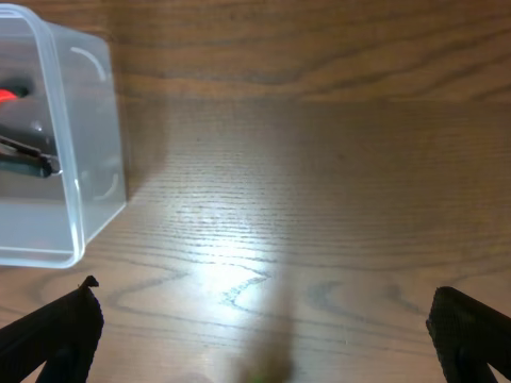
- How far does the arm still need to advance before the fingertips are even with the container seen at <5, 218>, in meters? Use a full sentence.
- The forward distance from the fingertips along the tool axis to the container seen at <5, 218> is 0.250 meters.
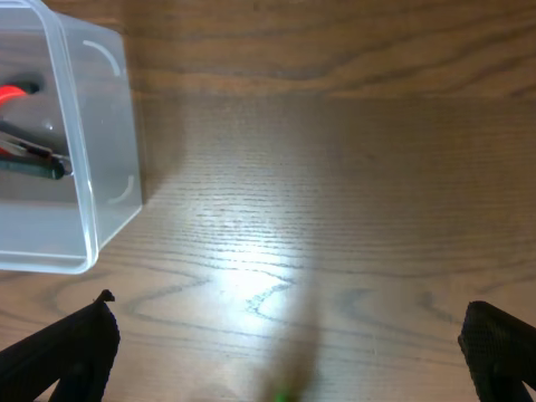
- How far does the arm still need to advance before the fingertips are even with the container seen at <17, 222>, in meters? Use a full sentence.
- The forward distance from the fingertips along the tool axis to the container seen at <17, 222> is 0.220 meters.
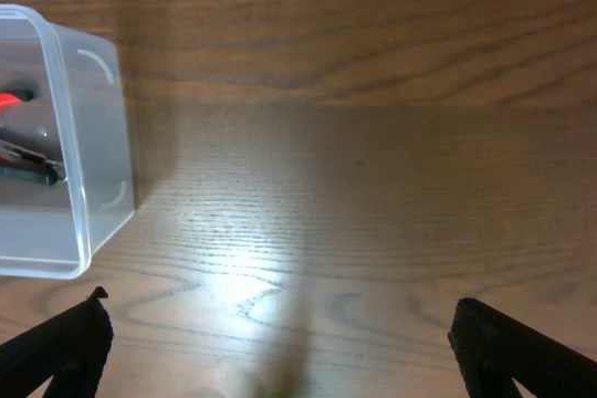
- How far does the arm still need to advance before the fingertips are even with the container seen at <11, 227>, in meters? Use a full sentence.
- The forward distance from the fingertips along the tool axis to the container seen at <11, 227> is 0.220 meters.
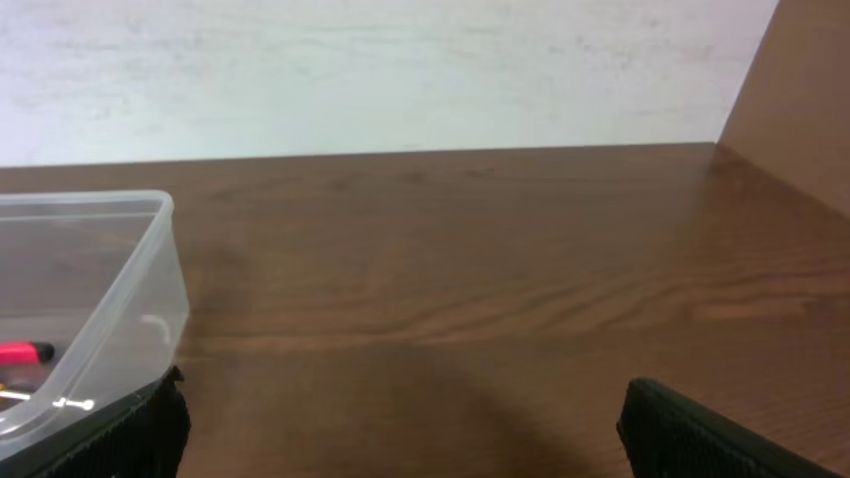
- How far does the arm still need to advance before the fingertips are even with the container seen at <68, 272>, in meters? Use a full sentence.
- The forward distance from the fingertips along the tool axis to the container seen at <68, 272> is 0.223 meters.
